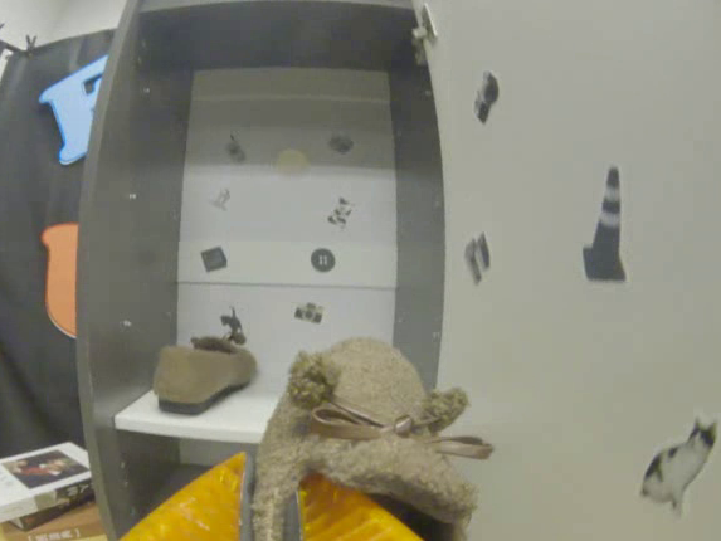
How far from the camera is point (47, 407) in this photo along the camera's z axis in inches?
27.40

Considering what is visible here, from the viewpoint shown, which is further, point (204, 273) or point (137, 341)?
point (204, 273)

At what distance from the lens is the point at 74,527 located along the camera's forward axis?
0.402 metres

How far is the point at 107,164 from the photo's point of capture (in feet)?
1.127

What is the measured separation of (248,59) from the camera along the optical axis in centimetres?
57.1

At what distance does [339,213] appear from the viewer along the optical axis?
2.156 ft

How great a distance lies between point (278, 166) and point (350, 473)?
0.609 m

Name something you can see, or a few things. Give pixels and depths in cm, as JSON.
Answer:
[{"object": "shoe cabinet", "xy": [251, 217], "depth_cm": 63.5}, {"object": "white shelf", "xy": [200, 420], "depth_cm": 38.9}]

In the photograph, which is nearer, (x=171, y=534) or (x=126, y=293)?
(x=171, y=534)

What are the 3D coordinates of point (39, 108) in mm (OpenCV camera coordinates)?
(-785, -519, 723)

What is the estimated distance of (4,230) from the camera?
686 millimetres

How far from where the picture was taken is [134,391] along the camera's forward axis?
1.324 ft

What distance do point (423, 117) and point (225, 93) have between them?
372mm

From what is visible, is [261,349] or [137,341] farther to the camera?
[261,349]

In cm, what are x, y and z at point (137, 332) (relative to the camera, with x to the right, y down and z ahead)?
(-26.5, 8.5, 43.0)

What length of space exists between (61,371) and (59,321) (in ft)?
0.459

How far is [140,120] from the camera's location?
415 millimetres

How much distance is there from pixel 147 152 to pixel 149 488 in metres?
0.524
